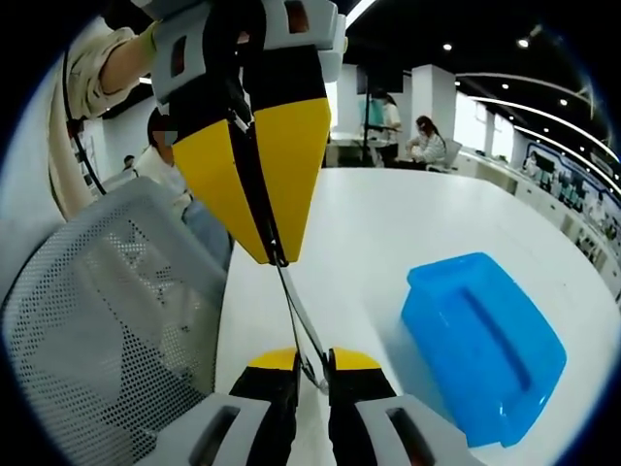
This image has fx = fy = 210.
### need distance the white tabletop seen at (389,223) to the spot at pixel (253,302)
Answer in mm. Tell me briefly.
Just about 252 millimetres.

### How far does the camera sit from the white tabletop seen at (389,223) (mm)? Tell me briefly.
Estimated at 331 millimetres.

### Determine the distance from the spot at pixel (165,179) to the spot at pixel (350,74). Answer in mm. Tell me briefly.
About 4278 millimetres apart.

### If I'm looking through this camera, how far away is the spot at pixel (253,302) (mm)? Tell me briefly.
About 198 millimetres from the camera.

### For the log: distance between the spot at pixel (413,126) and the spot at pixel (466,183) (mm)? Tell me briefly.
Roughly 3798 millimetres.

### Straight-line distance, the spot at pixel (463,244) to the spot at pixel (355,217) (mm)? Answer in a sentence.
That's roughly 198 millimetres.

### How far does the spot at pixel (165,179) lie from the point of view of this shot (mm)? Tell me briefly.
703 millimetres from the camera.

